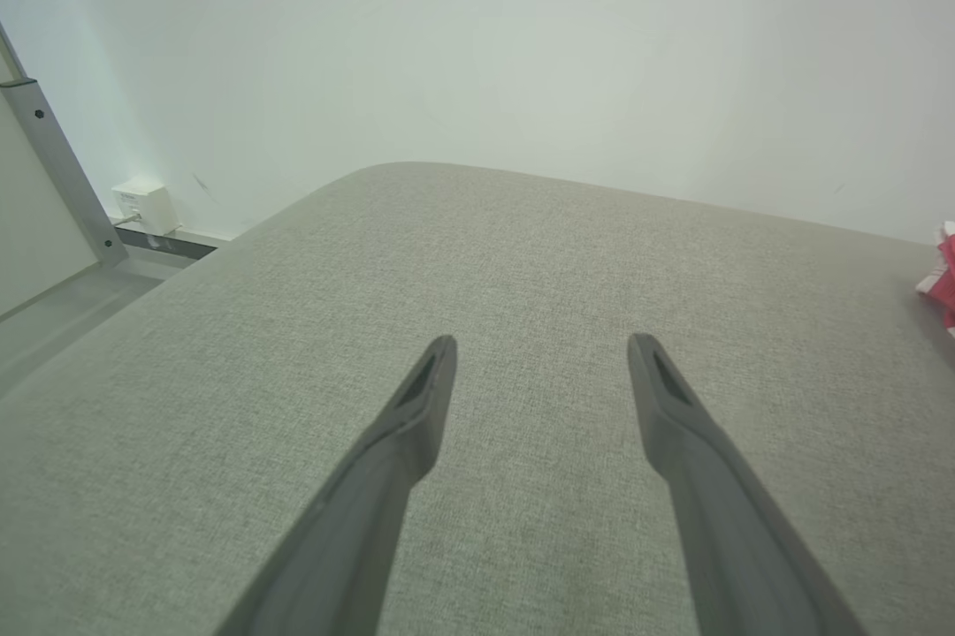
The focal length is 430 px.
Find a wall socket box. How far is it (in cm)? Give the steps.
Pixel: (141, 195)
Opposite edges: (135, 179), (156, 234)
Span in pixels = √((156 − 135)² + (234 − 179)²) = 59 px
Actual span ≈ 10.8 cm
Depth = focal length × actual span / span in pixels = 430 × 10.8 / 59 = 78.7 cm
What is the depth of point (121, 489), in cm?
17.5
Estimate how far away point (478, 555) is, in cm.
16.4
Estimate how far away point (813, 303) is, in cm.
27.8
